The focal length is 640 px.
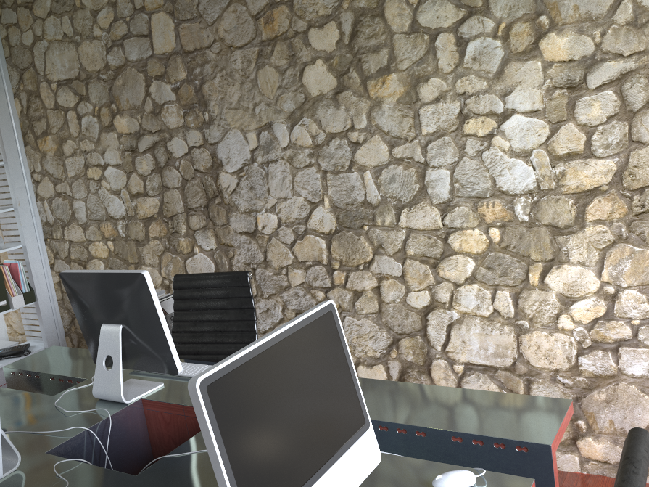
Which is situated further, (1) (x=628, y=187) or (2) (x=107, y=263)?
(2) (x=107, y=263)

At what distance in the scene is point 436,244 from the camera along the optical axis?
114 inches

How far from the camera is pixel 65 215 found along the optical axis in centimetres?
430

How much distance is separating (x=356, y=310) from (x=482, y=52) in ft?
4.50

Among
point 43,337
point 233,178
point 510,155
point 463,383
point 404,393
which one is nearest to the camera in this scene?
point 404,393

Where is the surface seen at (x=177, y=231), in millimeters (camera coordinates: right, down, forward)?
(-859, -73, 3770)

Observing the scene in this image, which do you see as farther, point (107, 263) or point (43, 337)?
point (43, 337)

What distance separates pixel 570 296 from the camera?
8.64ft

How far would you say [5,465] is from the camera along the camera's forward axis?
2.03 m

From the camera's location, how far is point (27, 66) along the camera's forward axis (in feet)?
13.7

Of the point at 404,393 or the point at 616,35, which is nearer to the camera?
the point at 404,393

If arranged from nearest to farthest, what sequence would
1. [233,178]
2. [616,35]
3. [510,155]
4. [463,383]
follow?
[616,35], [510,155], [463,383], [233,178]

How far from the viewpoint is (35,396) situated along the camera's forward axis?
2.61m

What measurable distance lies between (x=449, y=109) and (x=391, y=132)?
0.96 ft

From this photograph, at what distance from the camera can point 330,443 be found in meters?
1.45

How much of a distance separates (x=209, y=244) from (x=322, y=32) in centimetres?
136

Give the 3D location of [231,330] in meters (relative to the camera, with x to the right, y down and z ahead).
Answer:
(-0.42, 0.40, 2.97)

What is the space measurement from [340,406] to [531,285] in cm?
148

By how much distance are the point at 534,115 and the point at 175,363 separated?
1.68 m

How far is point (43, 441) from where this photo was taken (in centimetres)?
218

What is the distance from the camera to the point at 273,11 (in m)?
3.06

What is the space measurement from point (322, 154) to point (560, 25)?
1.23m

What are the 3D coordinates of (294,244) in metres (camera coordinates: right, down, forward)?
(-0.16, 0.00, 3.34)
